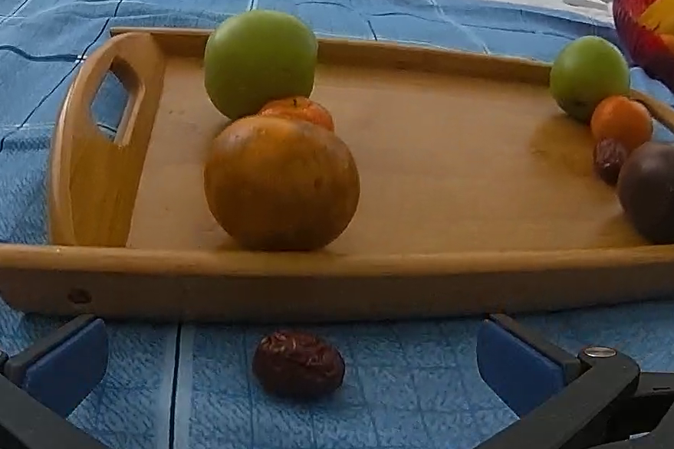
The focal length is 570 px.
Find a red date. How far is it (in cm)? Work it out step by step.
Position in the image: (297, 362)
Edges: (251, 366), (345, 366)
Apparent size = 345 - 251 = 94 px
True size ≈ 2.6 cm
Distance = focal length × true size / apparent size = 570 × 2.6 / 94 = 15.8 cm
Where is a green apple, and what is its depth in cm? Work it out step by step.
Position in the image: (260, 63)
Edges: (204, 77), (317, 41)
Apparent size = √((317 - 204)² + (77 - 41)²) = 119 px
True size ≈ 5.8 cm
Distance = focal length × true size / apparent size = 570 × 5.8 / 119 = 27.8 cm
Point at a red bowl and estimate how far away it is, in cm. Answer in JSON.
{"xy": [632, 2], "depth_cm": 57.2}
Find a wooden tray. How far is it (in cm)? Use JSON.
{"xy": [452, 195], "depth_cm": 25.9}
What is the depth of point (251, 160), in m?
0.18
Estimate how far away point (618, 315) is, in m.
0.20
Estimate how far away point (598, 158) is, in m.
0.29
